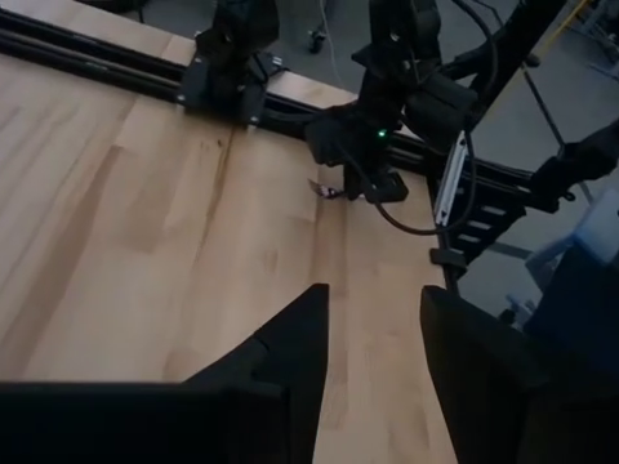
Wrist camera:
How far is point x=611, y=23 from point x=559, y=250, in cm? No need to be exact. It comes to 479 cm.
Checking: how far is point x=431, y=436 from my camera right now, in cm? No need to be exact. The depth is 44 cm.
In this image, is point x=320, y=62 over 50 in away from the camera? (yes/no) Yes
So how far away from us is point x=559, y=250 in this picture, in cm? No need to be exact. 122 cm or so.
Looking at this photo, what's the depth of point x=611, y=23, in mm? Estimated at 4406 mm.
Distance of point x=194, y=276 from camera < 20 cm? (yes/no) No
